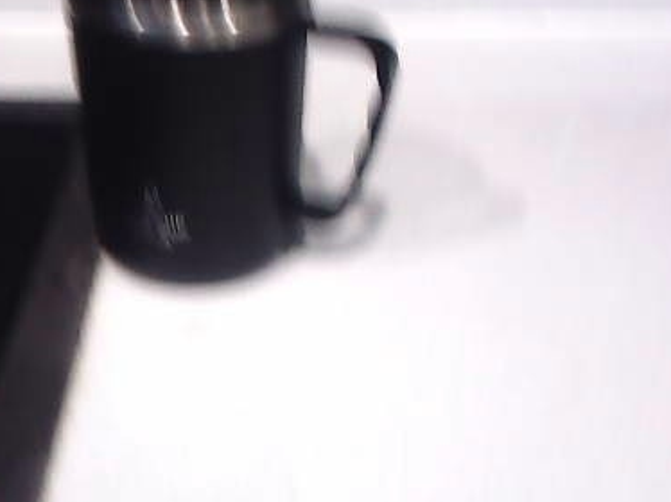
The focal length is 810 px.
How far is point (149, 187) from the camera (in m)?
0.283
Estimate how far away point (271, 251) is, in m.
0.312
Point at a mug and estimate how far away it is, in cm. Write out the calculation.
Location: (191, 113)
Edge pixels: (84, 127), (393, 87)
Size in pixels = √((393 − 84)² + (127 − 87)²) = 312 px
Real size ≈ 10.7 cm
Depth = focal length × real size / size in pixels = 810 × 10.7 / 312 = 27.8 cm
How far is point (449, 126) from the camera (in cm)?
41.5
